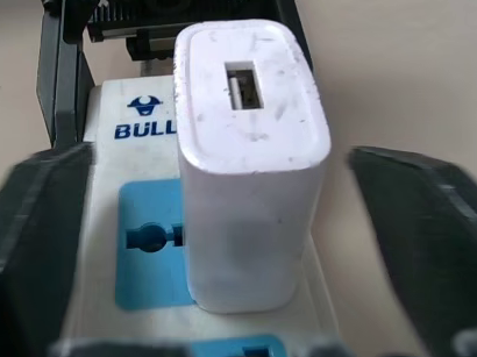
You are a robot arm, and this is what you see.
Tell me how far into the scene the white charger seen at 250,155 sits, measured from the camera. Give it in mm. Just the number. 74
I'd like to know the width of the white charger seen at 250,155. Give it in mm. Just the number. 23
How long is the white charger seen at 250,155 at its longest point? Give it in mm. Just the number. 60
